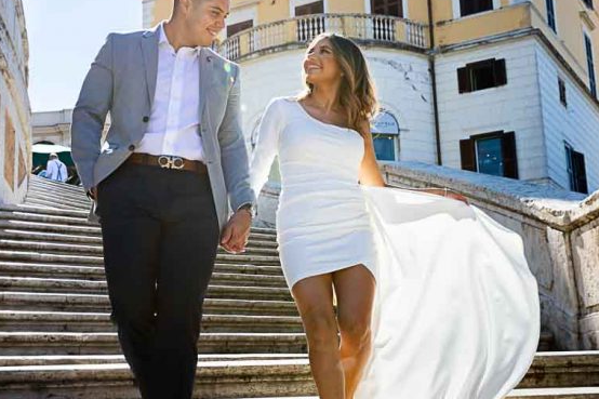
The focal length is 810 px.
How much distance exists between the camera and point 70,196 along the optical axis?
14.8 metres

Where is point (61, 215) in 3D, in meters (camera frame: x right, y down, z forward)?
(-2.75, 0.19, 9.32)

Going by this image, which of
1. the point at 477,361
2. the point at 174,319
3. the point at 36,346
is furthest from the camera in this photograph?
the point at 36,346

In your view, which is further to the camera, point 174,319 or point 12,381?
point 12,381

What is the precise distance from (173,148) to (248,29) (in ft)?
65.1

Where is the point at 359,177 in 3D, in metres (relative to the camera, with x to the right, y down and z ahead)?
(0.25, -0.09, 3.47)

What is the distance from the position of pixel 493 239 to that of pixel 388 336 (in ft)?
2.07

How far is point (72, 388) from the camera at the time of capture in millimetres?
3801

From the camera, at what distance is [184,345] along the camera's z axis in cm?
272

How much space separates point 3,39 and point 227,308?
21.5 ft

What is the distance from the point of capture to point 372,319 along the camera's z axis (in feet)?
11.2

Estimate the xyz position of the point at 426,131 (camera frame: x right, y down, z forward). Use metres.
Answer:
(3.26, -1.76, 21.03)

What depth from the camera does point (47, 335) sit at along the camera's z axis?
5.01 meters

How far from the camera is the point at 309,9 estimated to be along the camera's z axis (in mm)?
23504

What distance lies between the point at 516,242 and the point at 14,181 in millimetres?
10023

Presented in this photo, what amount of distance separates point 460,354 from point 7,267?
4.67m

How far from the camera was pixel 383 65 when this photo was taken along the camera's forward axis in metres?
20.8

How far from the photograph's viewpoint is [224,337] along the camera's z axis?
17.0 feet

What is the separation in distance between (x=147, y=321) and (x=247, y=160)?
769 millimetres

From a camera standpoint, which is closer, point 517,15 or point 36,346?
point 36,346

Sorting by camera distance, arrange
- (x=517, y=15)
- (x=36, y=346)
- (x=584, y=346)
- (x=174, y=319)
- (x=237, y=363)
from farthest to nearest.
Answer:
1. (x=517, y=15)
2. (x=584, y=346)
3. (x=36, y=346)
4. (x=237, y=363)
5. (x=174, y=319)

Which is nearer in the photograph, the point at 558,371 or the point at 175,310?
the point at 175,310

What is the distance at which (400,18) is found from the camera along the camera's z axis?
21307 millimetres
